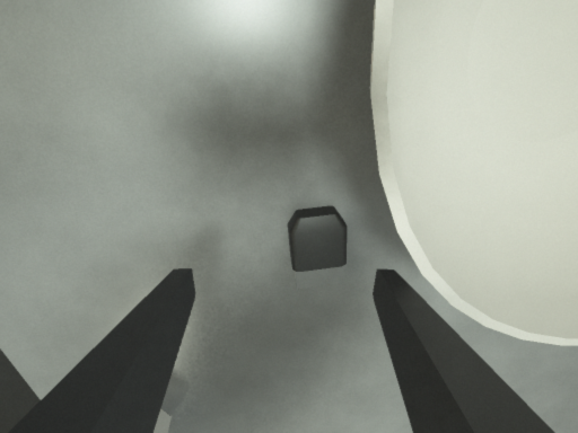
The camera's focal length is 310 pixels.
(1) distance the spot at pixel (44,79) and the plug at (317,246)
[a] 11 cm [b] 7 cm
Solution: a
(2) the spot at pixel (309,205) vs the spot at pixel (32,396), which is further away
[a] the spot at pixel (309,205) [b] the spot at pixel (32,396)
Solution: b
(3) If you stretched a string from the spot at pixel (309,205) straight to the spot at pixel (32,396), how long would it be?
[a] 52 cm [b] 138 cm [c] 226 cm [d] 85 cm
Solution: b
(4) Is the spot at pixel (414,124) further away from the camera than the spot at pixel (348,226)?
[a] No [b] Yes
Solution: a
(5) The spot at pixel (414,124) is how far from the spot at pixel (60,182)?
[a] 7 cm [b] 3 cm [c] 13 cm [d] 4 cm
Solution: c
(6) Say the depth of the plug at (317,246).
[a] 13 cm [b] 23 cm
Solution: a
